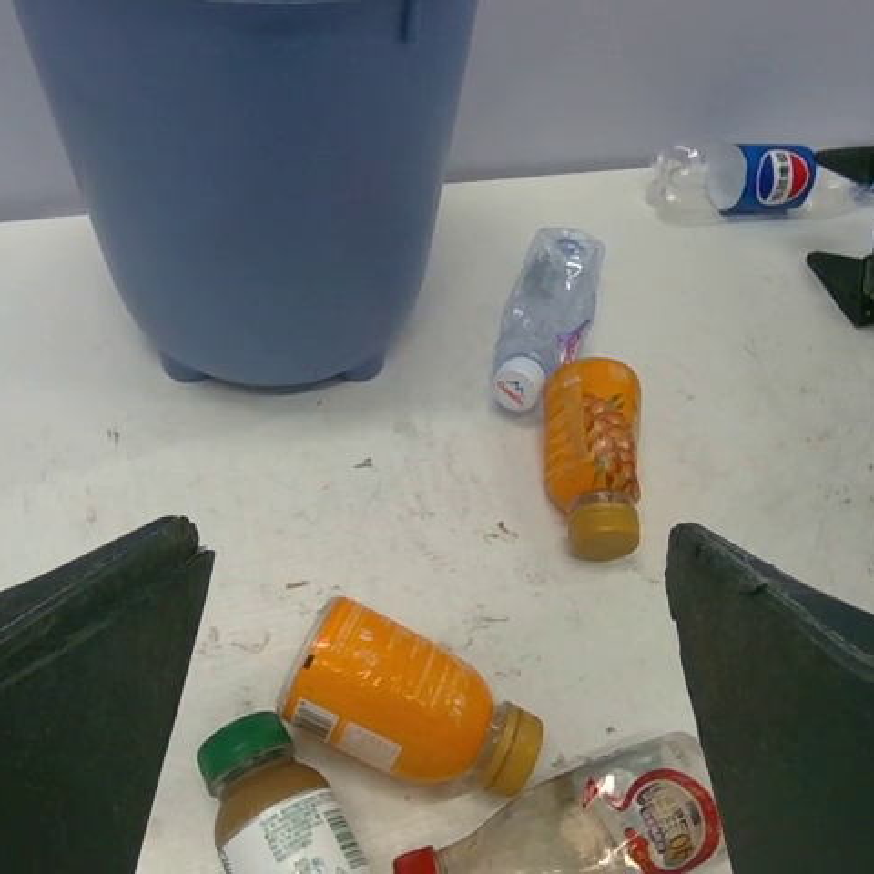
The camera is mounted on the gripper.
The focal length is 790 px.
1. If the wrist camera rolled 180 degrees about its lens axis, on which side of the green-capped bottle at (272, 820) would the red-labelled bottle at (599, 823) appear, left or right?
left
2. Shifting the gripper to the camera's left: is that moving closer to the red-labelled bottle at (599, 823)?
no
